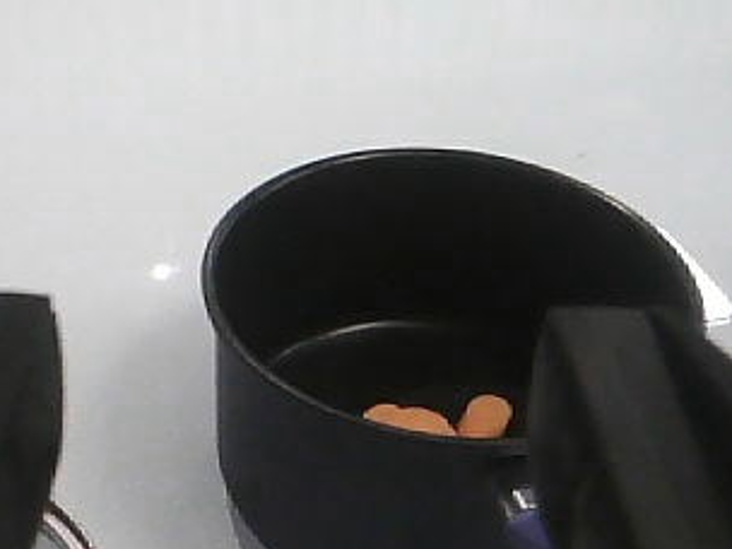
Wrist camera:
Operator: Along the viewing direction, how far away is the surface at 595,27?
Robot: Around 31.8 in.
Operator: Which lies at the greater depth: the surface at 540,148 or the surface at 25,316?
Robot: The surface at 540,148.
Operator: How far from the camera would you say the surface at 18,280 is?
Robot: Around 21.3 in.
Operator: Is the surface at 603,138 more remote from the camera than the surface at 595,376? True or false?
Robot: True.
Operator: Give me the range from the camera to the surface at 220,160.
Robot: Around 25.1 in.
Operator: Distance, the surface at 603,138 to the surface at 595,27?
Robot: Around 6.2 in.
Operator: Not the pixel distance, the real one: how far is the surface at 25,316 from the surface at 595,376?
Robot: Around 2.0 in.
